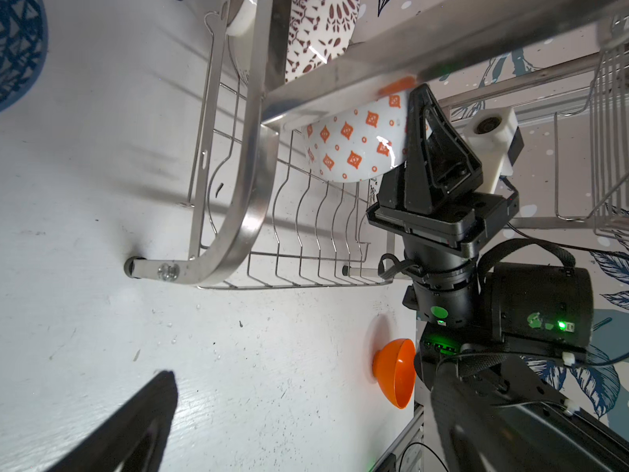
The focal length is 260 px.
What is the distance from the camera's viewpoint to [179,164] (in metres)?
0.23

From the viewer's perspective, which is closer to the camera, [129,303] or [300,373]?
[129,303]

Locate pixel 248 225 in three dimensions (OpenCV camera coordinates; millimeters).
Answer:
(-28, -4, 110)

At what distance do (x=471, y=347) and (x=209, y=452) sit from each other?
262 mm

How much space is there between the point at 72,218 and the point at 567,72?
48.0cm

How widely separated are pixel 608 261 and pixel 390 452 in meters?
0.58

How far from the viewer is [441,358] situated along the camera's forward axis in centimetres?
25.3

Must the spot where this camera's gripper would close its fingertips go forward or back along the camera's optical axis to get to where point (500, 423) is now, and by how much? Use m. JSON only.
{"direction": "back", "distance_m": 0.024}

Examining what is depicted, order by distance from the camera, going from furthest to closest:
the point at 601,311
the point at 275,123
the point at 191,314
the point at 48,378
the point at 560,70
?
the point at 601,311, the point at 560,70, the point at 191,314, the point at 48,378, the point at 275,123

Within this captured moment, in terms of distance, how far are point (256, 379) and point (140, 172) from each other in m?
0.23

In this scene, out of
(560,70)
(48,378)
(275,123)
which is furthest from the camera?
(560,70)

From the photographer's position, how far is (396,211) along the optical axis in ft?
0.71

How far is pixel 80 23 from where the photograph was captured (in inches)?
6.82

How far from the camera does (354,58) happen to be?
80 mm

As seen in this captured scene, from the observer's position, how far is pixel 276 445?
0.32 metres

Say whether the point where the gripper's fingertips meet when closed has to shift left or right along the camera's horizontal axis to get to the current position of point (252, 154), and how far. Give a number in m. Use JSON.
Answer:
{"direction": "left", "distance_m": 0.021}

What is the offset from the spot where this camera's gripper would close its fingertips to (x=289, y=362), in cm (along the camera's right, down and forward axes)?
(-2.8, 10.2, 24.5)

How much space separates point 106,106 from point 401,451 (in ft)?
2.56

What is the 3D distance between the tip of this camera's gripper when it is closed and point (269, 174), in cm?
7.7

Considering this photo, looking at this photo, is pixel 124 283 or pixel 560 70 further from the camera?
pixel 560 70

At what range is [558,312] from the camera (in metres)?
0.21

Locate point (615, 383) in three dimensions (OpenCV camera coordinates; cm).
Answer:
(58.9, 27.1, 55.3)

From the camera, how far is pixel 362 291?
49.1cm

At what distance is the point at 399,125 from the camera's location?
186mm

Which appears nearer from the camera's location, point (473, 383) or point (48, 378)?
point (48, 378)

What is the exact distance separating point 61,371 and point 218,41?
22.8cm

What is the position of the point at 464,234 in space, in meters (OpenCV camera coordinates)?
(0.101, -0.001, 0.184)
